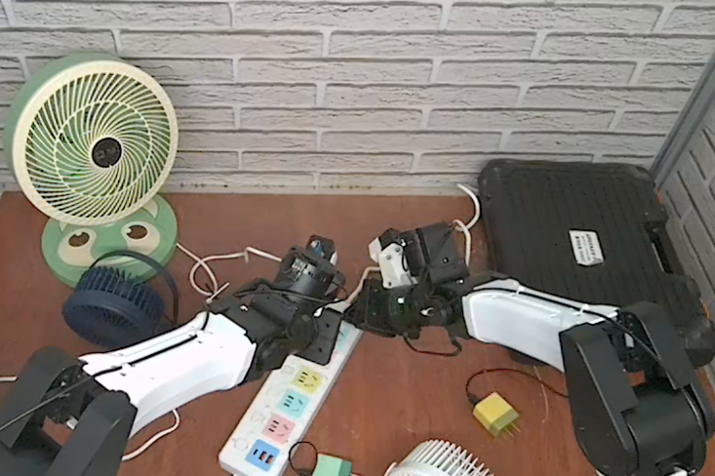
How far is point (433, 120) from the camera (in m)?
1.155
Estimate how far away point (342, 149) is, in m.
1.197
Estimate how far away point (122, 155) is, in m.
0.963
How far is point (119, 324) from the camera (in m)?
0.945
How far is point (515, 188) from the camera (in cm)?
115.3
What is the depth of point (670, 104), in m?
1.126
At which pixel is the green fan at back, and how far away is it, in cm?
(93, 137), 93.0 cm
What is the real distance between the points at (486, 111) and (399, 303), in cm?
42.7
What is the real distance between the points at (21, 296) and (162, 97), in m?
0.386
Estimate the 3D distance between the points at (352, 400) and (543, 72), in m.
0.582
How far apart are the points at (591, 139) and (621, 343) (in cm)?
67.2
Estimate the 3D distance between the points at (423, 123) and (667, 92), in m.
0.378
